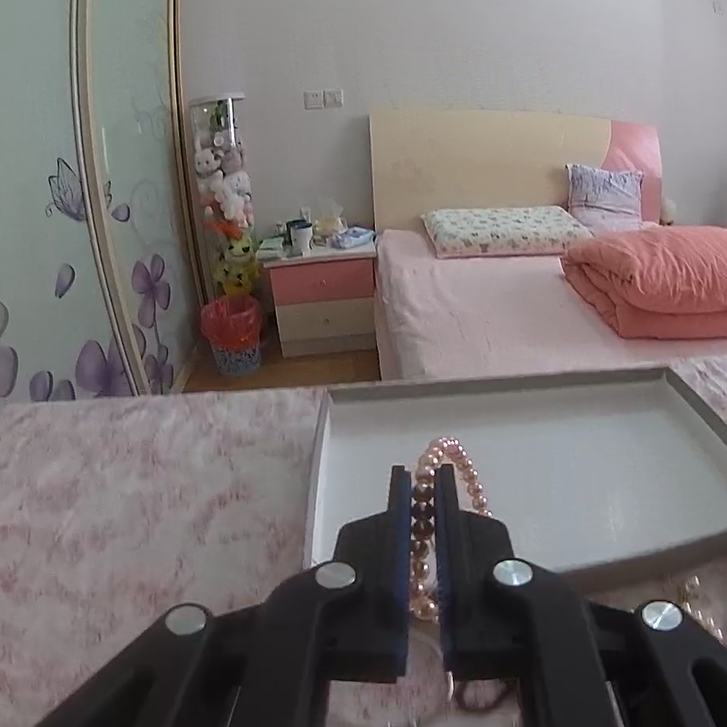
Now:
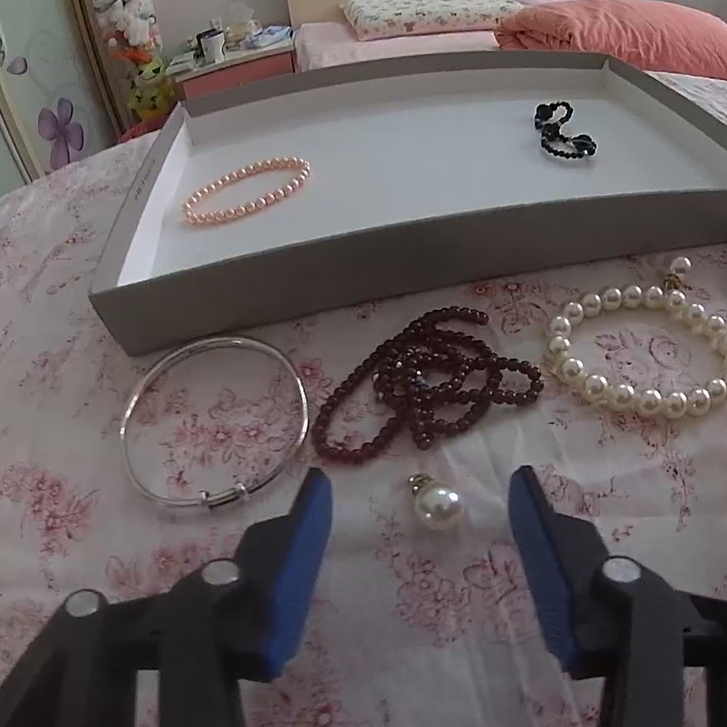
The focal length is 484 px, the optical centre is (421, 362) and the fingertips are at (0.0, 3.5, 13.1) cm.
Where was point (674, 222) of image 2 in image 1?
[693, 555]
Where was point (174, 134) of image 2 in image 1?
[323, 423]
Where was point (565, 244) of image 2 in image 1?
[618, 578]
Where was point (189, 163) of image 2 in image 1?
[330, 445]
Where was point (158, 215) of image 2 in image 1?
[323, 509]
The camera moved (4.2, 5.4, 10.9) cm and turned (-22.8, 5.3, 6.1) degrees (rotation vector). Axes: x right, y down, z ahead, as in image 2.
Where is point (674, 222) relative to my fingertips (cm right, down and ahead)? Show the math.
In image 1: (693, 555)
Lens distortion: too large to triangulate
Depth ≈ 17.8 cm
Right of the camera ≈ 10.7 cm
Down from the camera ≈ -5.9 cm
Offset = (right, down, depth) − fingertips = (10.7, -5.9, 17.8) − (0.0, 3.5, 13.1) = (10.7, -9.4, 4.7) cm
Between the fingers? no
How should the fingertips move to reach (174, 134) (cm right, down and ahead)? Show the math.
In image 1: (323, 423)
Lens distortion: too large to triangulate
Depth ≈ 25.2 cm
Right of the camera ≈ -15.7 cm
Down from the camera ≈ -14.4 cm
Offset = (right, down, depth) − fingertips = (-15.7, -14.4, 25.2) − (0.0, 3.5, 13.1) = (-15.7, -17.9, 12.1) cm
Between the fingers? no
